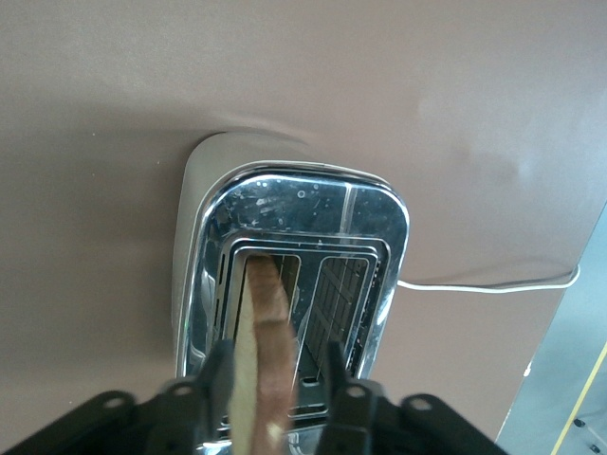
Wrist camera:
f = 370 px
whether the surface at <461, 246> is farther from the viewer than the bread seen at <263, 352>
Return a boolean.
True
Is the surface at <86, 251> nearer to the point the photo was taken from than the surface at <257, 175>? Return a boolean.
False
Please report the distance between the lens and the surface at <143, 244>. Answer in cm.
38.6 cm.
How far from the surface at <521, 52> is the bread seen at <263, 352>? Answer in cm.
49.6 cm.
Distance of the surface at <261, 117> from the lens? Answer in cm.
38.2 cm.
Find out if the surface at <521, 52> is farther than 30 cm from the camera
Return a boolean.
True
